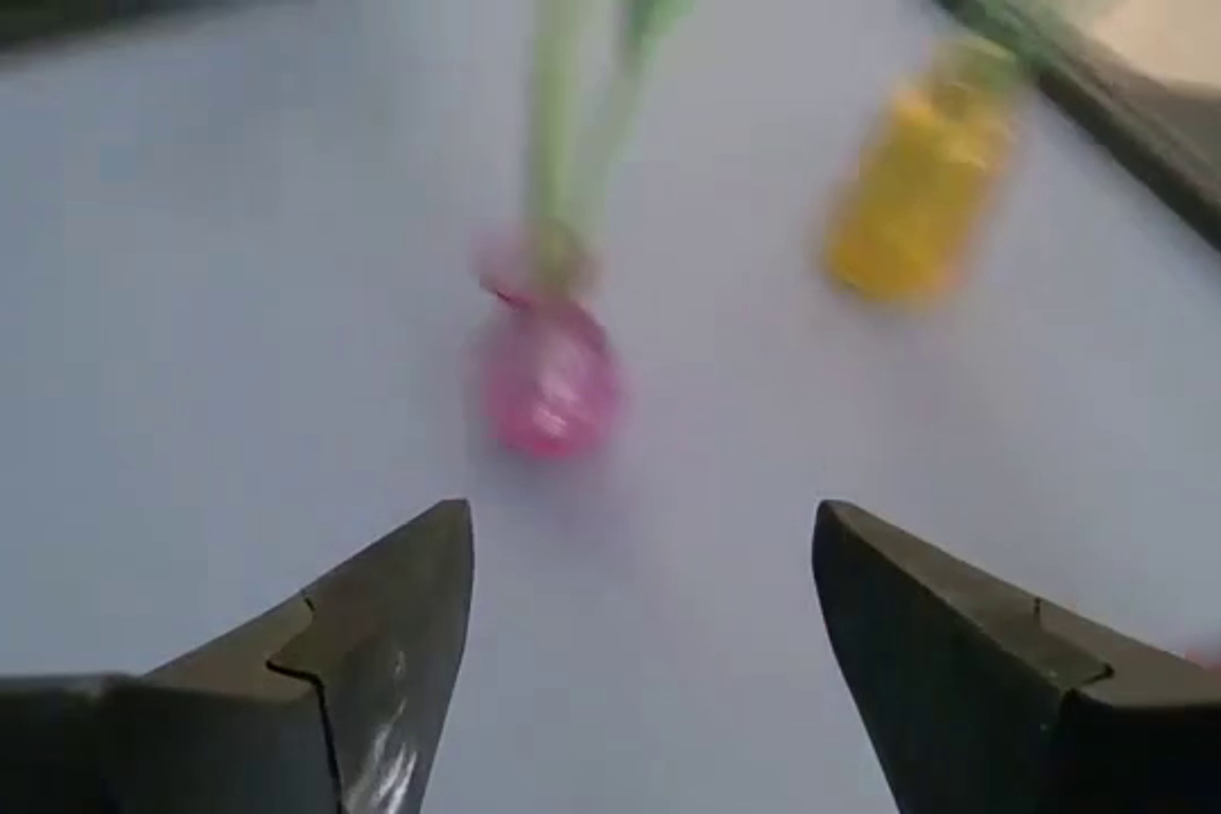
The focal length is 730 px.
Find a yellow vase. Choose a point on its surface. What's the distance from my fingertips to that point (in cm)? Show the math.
Where the fingertips would meet: pixel (651, 535), depth ≈ 10.9 cm
Yellow vase: pixel (910, 213), depth ≈ 33.1 cm
Ahead = object depth − fingertip depth = 33.1 − 10.9 = 22.2 cm
Right of the fingertips ≈ 13.9 cm
Down from the fingertips ≈ -10.8 cm
Total distance = √(ahead² + right² + down²) = √(22.2² + 13.9² + (-10.8)²) = 28.3 cm
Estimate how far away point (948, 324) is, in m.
0.364
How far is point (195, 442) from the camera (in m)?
0.340
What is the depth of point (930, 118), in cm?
29.9
